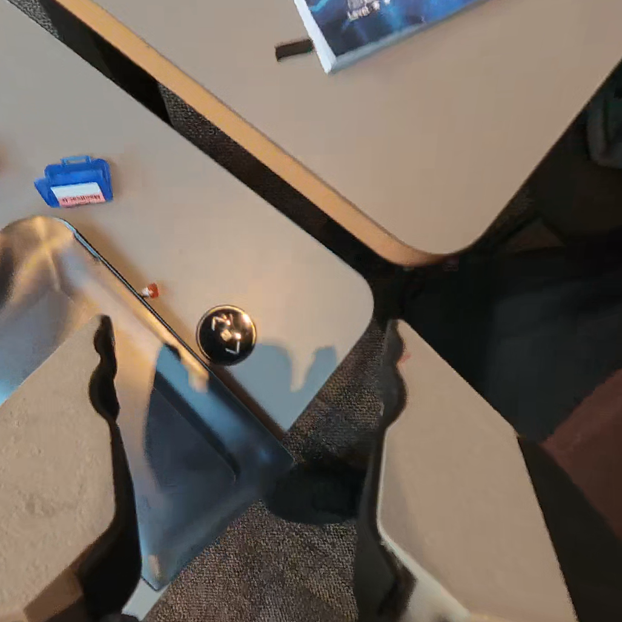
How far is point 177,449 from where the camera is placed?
265mm

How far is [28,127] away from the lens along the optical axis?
273 mm

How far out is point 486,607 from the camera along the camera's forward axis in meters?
0.06

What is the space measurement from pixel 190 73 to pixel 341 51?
0.06 m

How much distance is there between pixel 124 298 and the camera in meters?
0.27

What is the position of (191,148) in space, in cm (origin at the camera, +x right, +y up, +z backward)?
(-7.1, 9.1, -28.4)

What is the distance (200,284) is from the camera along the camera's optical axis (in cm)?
28.1

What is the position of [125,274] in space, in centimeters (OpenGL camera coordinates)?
(-11.0, 1.9, -27.5)

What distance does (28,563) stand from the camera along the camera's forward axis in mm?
59

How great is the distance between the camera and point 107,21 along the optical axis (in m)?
0.21

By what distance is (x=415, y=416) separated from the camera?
96 millimetres

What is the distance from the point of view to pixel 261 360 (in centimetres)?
28.2

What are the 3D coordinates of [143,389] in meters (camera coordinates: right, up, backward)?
(-0.097, -0.046, -0.264)
